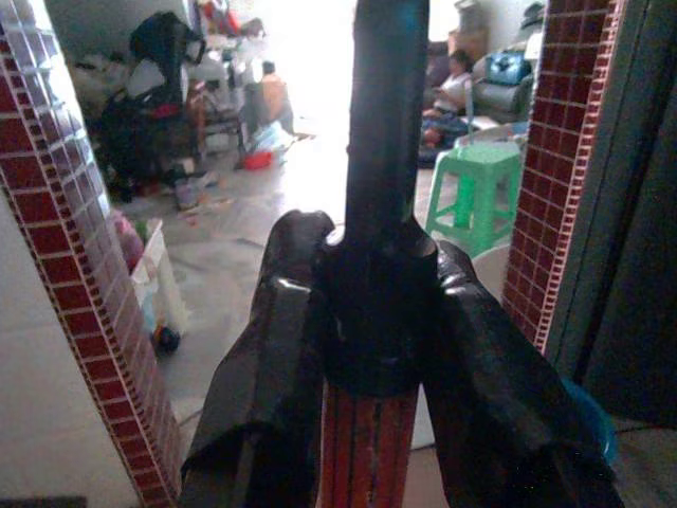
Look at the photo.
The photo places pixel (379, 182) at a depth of 73 mm.
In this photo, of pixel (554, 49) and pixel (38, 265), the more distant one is pixel (554, 49).
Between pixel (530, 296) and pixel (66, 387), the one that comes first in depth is pixel (66, 387).
